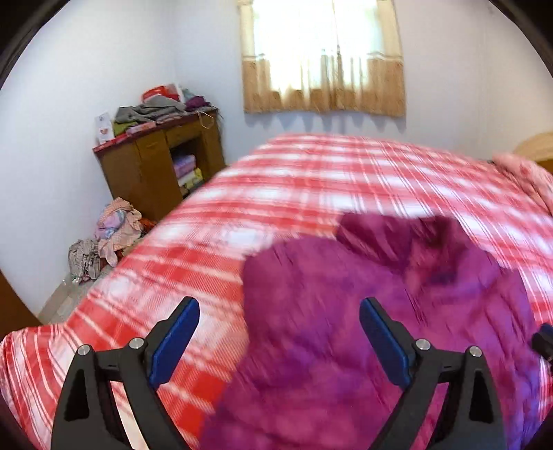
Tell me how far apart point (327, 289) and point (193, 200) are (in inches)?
16.32

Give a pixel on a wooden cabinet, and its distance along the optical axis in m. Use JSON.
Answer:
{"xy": [157, 166], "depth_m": 1.244}

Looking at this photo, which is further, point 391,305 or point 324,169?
point 324,169

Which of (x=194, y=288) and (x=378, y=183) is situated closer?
(x=194, y=288)

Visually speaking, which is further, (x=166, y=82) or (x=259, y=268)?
(x=166, y=82)

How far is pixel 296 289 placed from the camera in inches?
8.72

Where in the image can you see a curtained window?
(323, 57)

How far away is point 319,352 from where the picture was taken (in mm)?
167

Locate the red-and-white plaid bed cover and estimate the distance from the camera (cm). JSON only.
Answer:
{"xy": [346, 180], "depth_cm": 51.0}

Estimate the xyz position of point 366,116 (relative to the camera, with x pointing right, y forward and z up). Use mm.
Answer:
(770, 1525, 1067)

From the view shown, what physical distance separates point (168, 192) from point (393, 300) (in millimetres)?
1576

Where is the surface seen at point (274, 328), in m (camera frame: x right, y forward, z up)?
(-0.003, 0.189, -0.085)

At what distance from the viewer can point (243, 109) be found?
5.603 feet

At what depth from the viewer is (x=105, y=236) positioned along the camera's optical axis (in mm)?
1120

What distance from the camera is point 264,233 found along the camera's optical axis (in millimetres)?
348

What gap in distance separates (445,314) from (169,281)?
355mm

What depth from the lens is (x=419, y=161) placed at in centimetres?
65.3

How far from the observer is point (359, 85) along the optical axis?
1333mm

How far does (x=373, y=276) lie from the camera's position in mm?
226

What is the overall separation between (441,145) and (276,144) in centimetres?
166.1
